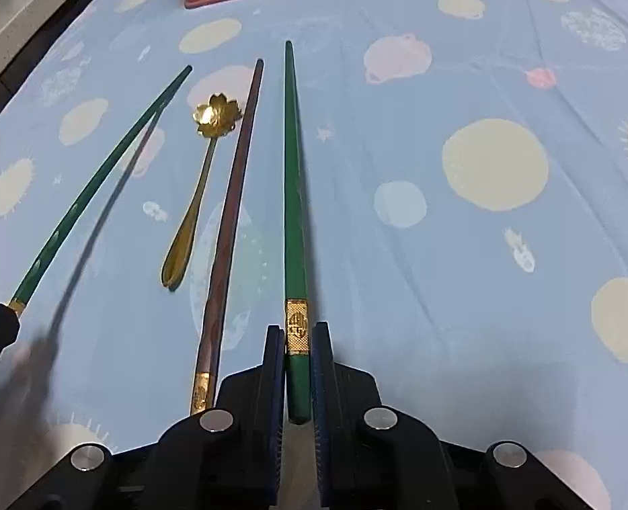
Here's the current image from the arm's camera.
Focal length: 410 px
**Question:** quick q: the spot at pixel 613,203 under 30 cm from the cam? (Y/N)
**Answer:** Y.

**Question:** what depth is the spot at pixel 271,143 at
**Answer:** That's 21 cm.

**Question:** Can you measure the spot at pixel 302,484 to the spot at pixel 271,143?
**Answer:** Best guess: 16 cm.

